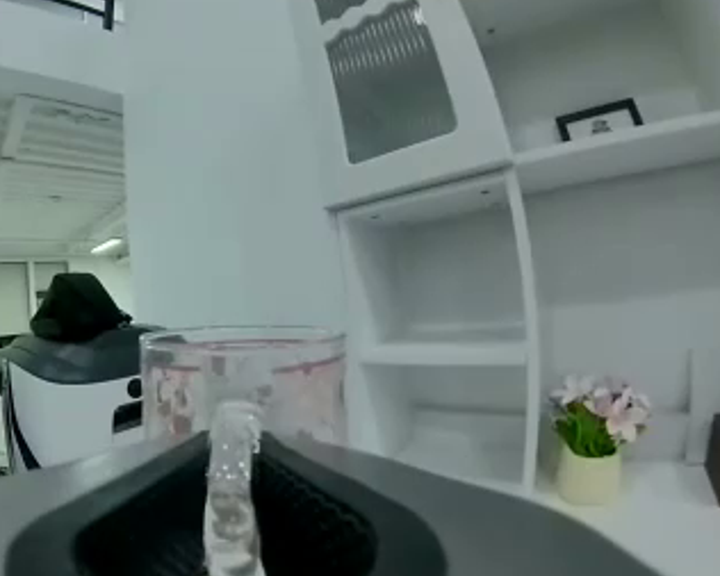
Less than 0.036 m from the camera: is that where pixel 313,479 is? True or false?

False.

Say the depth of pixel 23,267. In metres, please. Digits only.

3.347

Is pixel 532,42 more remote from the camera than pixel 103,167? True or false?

False.

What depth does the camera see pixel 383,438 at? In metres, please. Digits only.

0.653

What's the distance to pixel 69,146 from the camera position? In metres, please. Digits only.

1.949

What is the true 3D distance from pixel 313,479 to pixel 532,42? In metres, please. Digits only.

0.834

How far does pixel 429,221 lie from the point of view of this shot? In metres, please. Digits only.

0.758

